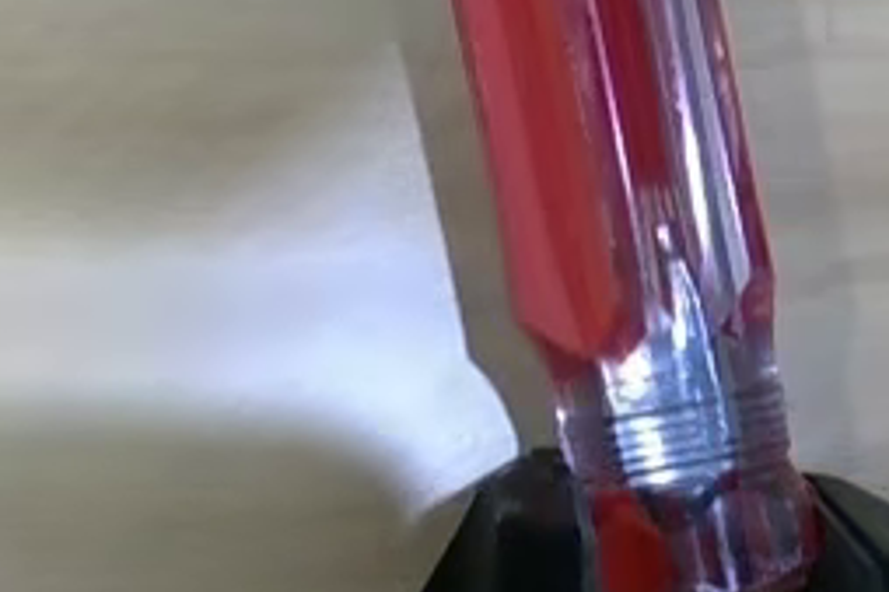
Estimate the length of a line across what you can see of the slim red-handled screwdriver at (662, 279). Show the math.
Real size ~ 2.0 cm
Edge pixels: (515, 309), (769, 259)
Size in the image = sqrt((769 - 515)**2 + (309 - 259)**2) = 259 px
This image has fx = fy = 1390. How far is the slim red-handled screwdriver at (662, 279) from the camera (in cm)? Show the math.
Distance from the camera = focal length * real size / size in the image = 1390 * 2.0 / 259 = 10.7 cm
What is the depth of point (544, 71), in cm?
10.5
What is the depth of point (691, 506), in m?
0.106
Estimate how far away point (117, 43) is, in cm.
12.8
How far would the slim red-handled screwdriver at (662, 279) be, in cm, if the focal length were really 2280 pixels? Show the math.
Distance from the camera = focal length * real size / size in the image = 2280 * 2.0 / 259 = 17.6 cm
